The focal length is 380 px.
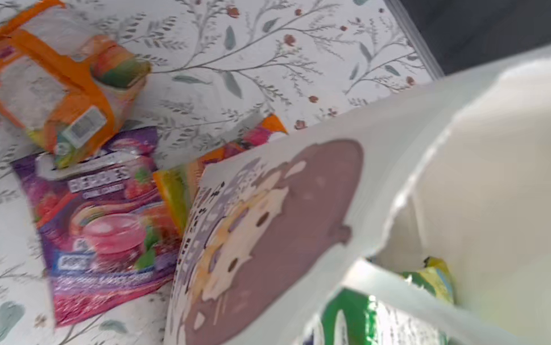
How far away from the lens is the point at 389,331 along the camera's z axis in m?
0.147

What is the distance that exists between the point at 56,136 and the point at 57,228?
0.235ft

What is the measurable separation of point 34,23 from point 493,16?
54.7cm

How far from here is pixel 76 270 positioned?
0.280 m

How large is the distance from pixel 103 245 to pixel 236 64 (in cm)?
24.7

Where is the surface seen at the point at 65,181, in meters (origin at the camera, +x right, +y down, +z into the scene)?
(-0.175, 0.007, 0.291)

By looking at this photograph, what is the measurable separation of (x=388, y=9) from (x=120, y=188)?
1.418 ft

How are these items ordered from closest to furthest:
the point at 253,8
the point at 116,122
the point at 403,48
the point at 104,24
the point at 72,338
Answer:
the point at 72,338
the point at 116,122
the point at 104,24
the point at 253,8
the point at 403,48

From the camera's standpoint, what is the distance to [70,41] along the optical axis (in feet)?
1.085

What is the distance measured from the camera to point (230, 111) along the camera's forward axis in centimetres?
42.4

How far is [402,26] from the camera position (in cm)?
58.1

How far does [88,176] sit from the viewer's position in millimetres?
302

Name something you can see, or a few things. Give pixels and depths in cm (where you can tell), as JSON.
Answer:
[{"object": "purple packet", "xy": [104, 231], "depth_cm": 29.4}, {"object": "pink-yellow packet", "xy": [187, 179]}, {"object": "orange packet", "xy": [52, 78], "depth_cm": 30.5}]

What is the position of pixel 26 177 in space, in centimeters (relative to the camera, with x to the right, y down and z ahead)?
(-20.9, 0.3, 28.6)

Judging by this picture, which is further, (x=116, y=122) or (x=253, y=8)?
(x=253, y=8)

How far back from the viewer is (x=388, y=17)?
0.569 metres

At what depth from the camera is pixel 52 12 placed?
0.348 metres

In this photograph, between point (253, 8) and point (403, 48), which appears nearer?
point (253, 8)
